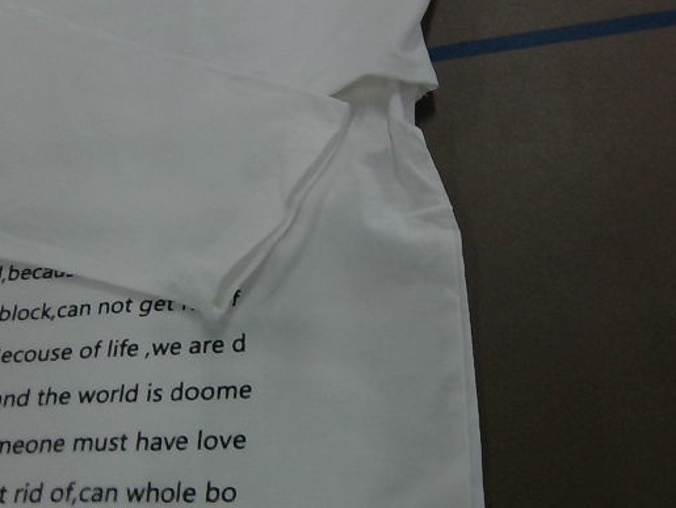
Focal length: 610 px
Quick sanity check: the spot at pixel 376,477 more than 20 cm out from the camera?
yes
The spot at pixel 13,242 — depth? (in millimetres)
Around 336 mm.
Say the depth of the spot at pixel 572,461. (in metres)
0.239 m, roughly.
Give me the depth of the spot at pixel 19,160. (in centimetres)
I'd estimate 35.9 cm.
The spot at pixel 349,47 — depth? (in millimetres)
The camera is 333 mm from the spot at pixel 349,47.
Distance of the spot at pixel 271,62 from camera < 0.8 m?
yes
